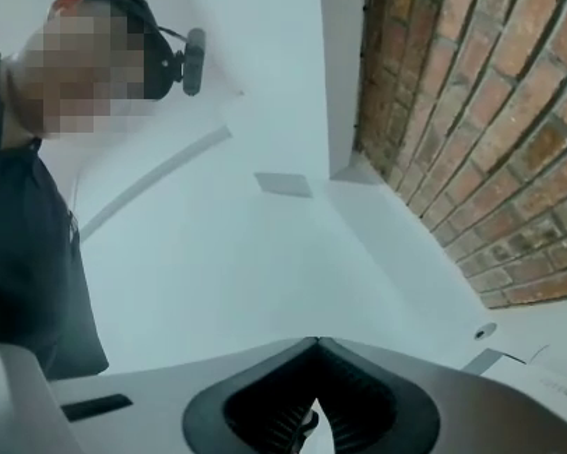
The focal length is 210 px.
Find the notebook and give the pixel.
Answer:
(552, 383)

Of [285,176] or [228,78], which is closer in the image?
[285,176]

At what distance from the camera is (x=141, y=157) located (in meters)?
1.277

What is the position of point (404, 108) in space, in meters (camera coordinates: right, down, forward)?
(0.273, -0.288, 0.411)

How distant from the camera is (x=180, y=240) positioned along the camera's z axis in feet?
3.302

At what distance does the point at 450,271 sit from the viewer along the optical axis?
502mm

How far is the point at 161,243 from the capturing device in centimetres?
103.7

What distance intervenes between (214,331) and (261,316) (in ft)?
0.707

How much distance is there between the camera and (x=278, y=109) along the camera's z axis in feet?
2.610

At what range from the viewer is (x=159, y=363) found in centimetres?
80.3

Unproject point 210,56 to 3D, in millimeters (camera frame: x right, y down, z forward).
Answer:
(-684, -1459, 1558)

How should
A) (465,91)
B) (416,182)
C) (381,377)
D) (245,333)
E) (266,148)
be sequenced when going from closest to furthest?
(381,377), (465,91), (416,182), (245,333), (266,148)

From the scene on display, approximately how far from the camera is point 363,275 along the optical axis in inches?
27.92

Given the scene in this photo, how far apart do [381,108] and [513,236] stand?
1.463ft

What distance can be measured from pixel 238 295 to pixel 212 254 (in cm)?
22.1

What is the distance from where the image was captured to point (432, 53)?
264 millimetres

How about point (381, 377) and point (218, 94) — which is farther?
point (218, 94)

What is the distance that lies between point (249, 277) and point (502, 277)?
0.830m
